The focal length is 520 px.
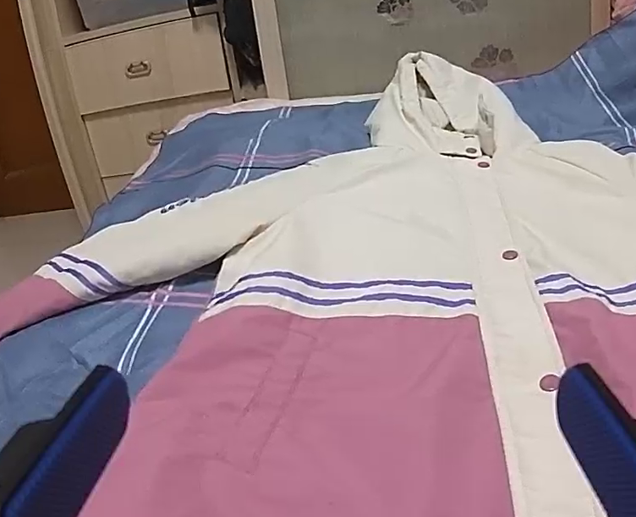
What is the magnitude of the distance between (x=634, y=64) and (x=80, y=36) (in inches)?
49.43

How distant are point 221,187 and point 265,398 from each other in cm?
43.8

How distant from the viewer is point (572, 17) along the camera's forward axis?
100.5 centimetres

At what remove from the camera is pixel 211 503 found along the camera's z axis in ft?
0.84

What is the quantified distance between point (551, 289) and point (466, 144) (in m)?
0.32

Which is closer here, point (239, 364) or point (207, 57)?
point (239, 364)

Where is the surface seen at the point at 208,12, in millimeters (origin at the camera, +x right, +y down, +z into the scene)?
(-263, -574, 1106)

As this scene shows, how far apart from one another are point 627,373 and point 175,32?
1.18 metres

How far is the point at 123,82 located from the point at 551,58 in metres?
1.06

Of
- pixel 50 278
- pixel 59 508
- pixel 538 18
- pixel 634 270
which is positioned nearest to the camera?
pixel 59 508

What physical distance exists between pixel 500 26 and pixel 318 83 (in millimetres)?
441

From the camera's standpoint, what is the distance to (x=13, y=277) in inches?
62.79

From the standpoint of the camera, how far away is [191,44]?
1.15 meters

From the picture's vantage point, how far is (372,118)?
0.78 m

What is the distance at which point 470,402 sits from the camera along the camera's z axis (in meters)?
0.33

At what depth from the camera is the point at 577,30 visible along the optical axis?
1020 millimetres

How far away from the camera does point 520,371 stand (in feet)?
1.13

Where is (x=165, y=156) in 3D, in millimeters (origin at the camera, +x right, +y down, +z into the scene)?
(-272, -177, 881)

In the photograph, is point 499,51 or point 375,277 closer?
point 375,277

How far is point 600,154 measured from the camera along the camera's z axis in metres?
0.57

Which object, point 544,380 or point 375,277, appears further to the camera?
point 375,277

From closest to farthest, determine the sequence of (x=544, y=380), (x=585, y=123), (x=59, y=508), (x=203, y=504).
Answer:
1. (x=59, y=508)
2. (x=203, y=504)
3. (x=544, y=380)
4. (x=585, y=123)

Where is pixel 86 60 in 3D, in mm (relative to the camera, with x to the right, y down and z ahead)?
(-605, -501, 1179)
